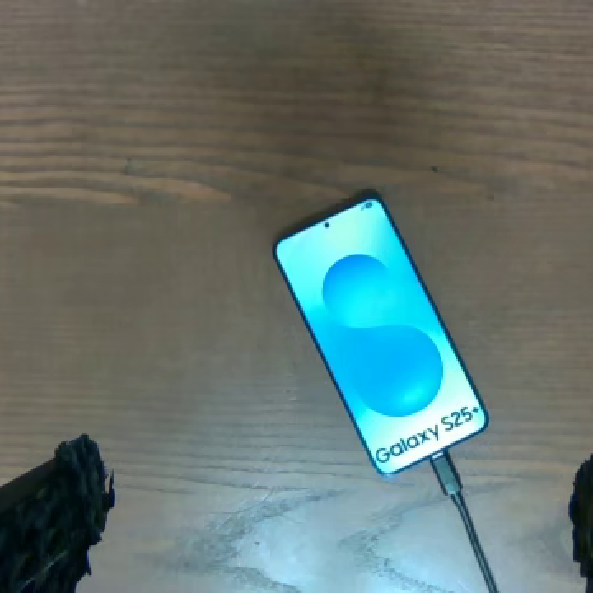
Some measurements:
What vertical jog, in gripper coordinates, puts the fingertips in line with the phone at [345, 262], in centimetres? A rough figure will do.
You'd move 5 centimetres down.
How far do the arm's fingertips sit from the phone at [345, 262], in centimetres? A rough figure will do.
Something like 24 centimetres.
